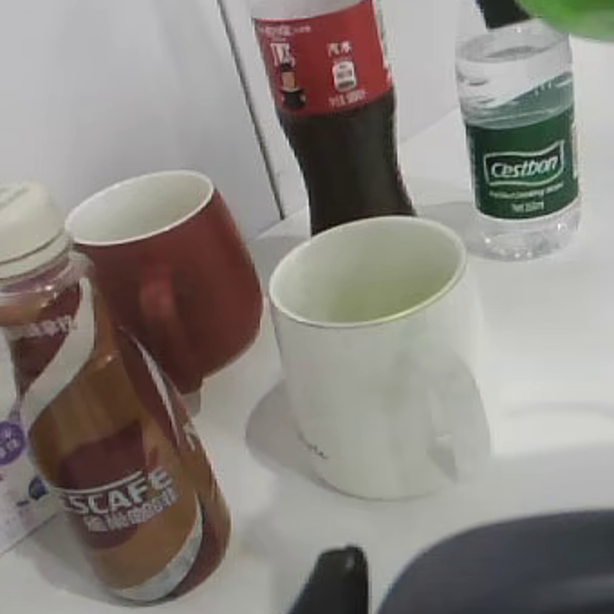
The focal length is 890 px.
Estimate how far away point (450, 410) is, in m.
0.345
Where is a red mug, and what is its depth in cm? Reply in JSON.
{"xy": [168, 273], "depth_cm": 43.0}
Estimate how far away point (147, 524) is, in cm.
32.0
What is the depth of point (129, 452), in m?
0.306
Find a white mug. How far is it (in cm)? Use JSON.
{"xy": [378, 345], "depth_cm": 32.0}
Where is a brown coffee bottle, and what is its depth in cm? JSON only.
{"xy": [107, 419], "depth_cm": 29.9}
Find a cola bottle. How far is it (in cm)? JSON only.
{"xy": [340, 100], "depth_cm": 42.6}
